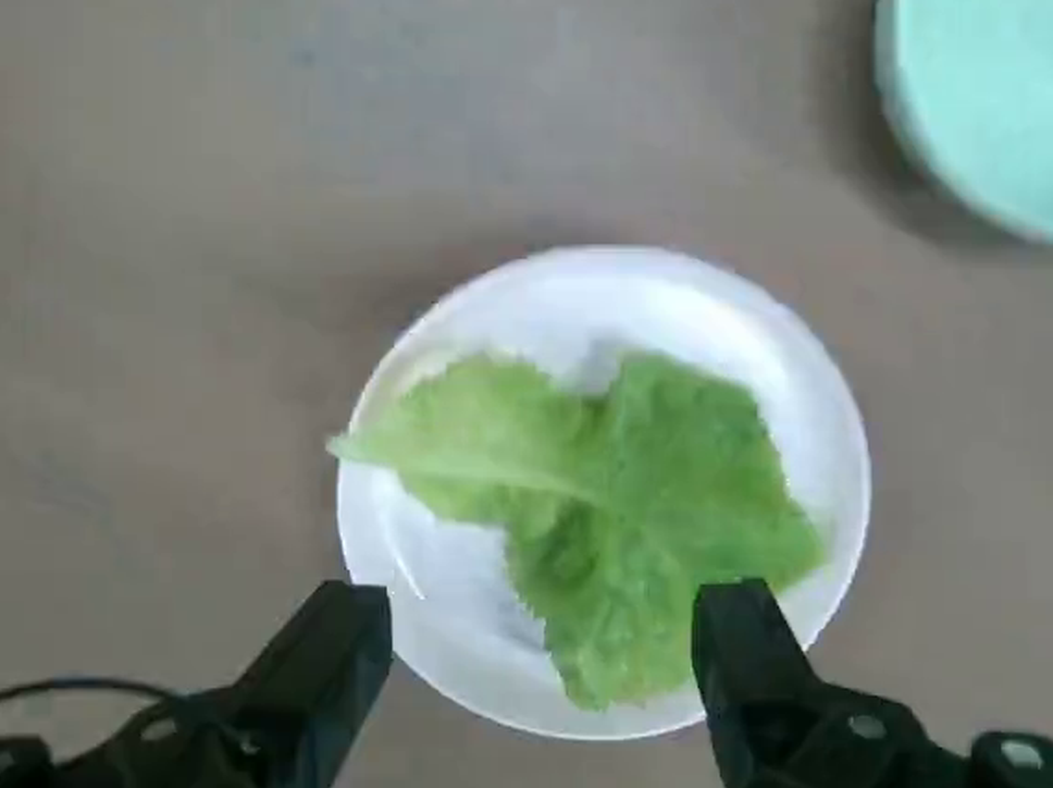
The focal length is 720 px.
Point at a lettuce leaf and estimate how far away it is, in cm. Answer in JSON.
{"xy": [643, 492], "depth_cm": 25.2}
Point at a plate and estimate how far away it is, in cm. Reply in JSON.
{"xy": [569, 307], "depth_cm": 24.6}
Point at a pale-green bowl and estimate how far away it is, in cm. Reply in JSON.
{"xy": [1028, 30], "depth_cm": 22.3}
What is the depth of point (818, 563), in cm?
26.2
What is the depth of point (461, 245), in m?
0.245
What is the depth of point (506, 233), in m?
0.245
